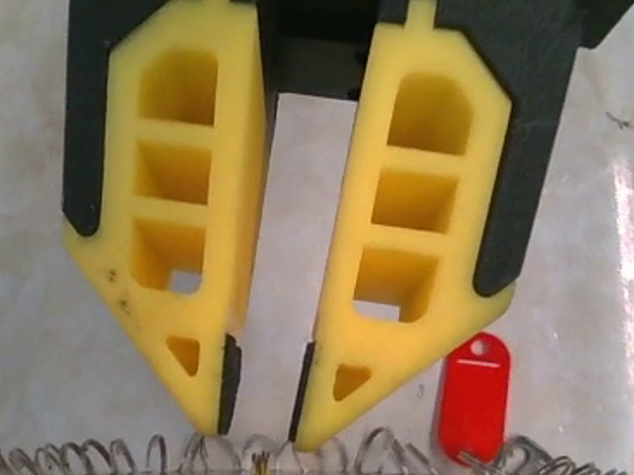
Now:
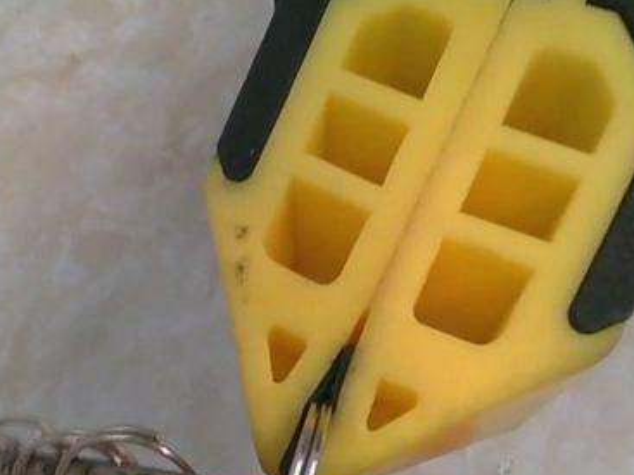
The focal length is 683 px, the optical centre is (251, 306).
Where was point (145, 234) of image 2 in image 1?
[55, 224]
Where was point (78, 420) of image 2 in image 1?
[59, 418]
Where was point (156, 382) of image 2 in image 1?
[112, 363]
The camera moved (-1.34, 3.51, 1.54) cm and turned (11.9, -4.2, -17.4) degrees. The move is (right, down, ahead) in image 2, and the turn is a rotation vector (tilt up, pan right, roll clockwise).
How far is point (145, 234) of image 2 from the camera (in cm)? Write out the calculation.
Match in image 1: (55, 224)
Lens distortion: small
Corrected for the turn = (55, 224) rotated by (-11.9, 4.2, 17.4) degrees = (121, 319)
Disparity in y = 319 - 234 = 85 px
Pixels from centre = 319 - 306 = 13 px
Depth = (focal length * move down - pixels from centre * move ahead) / disparity = (683 * 3.51 - 13 * 1.54) / 85 = (2397.33 - 20.02) / 85 = 2377.31 / 85 = 28.0 cm
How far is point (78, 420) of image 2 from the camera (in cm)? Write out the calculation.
Match in image 1: (59, 418)
Lens distortion: small
Corrected for the turn = (59, 418) rotated by (-11.9, 4.2, 17.4) degrees = (57, 506)
Disparity in y = 506 - 420 = 86 px
Pixels from centre = 506 - 306 = 200 px
Depth = (focal length * move down - pixels from centre * move ahead) / disparity = (683 * 3.51 - 200 * 1.54) / 86 = (2397.33 - 308) / 86 = 2089.33 / 86 = 24.3 cm
